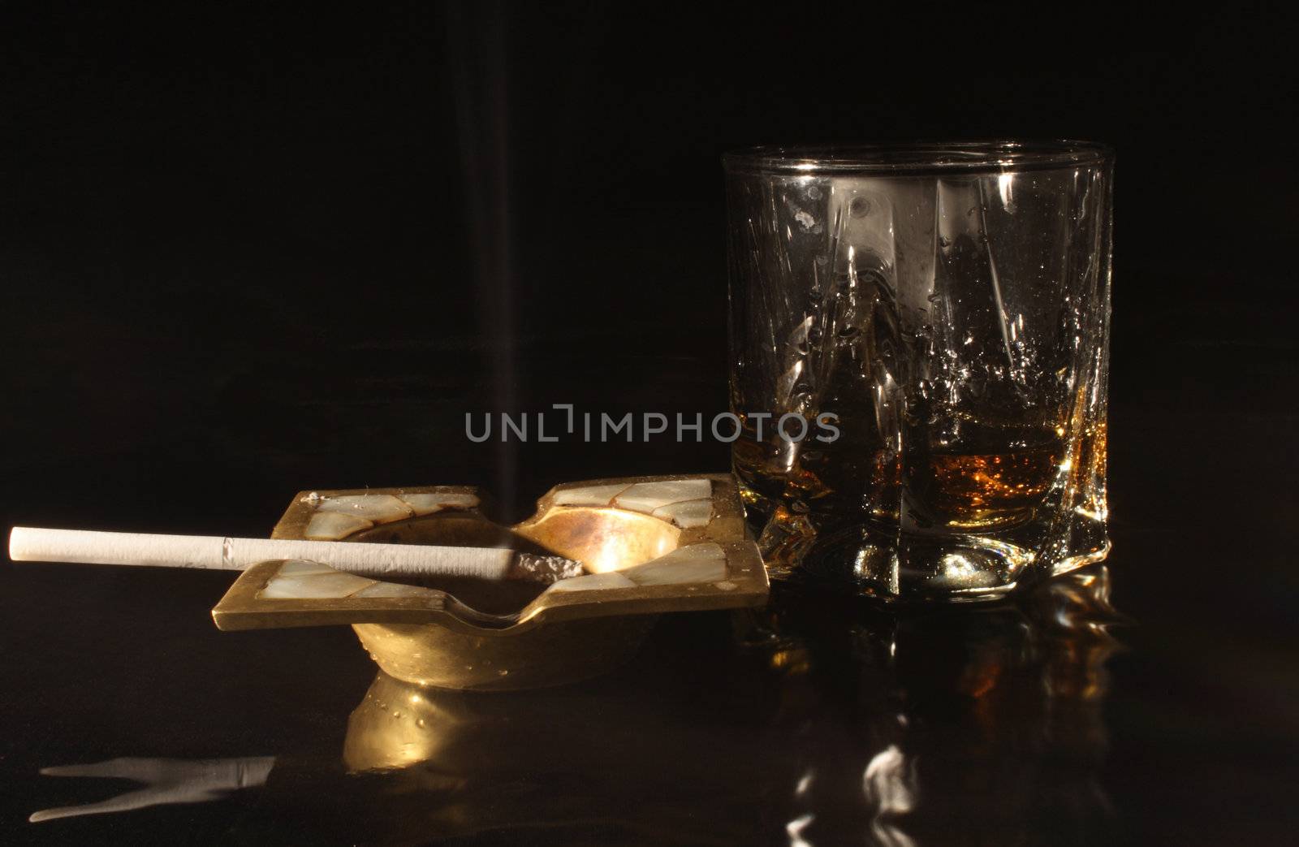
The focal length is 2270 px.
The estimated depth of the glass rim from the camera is 39.7 cm.
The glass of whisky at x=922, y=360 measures 7.5 cm across.
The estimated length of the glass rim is 6.6 cm.
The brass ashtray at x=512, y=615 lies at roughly 34.8 cm from the camera.
